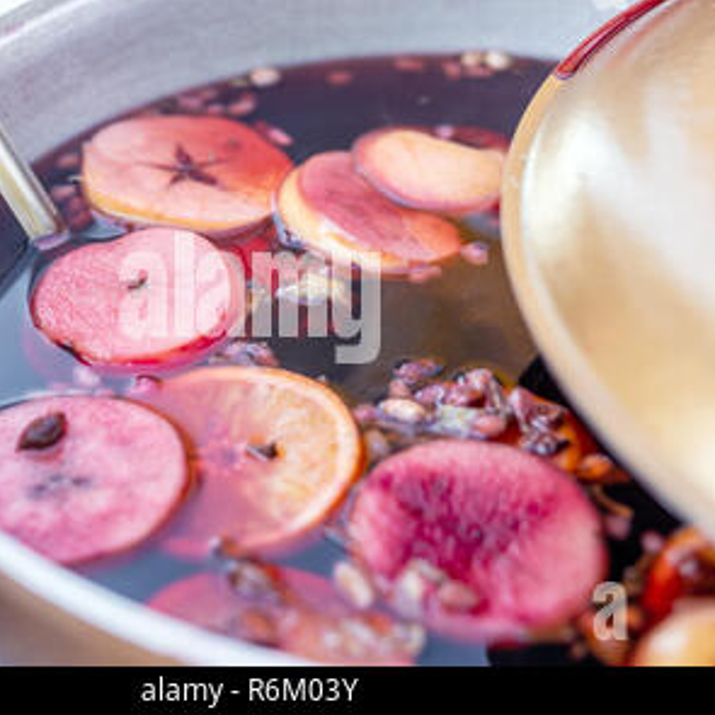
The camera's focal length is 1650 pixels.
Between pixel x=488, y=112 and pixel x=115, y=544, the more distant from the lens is pixel x=488, y=112.
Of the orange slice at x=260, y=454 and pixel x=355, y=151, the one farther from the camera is pixel x=355, y=151.
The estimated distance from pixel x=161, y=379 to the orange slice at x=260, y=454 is 5 cm.
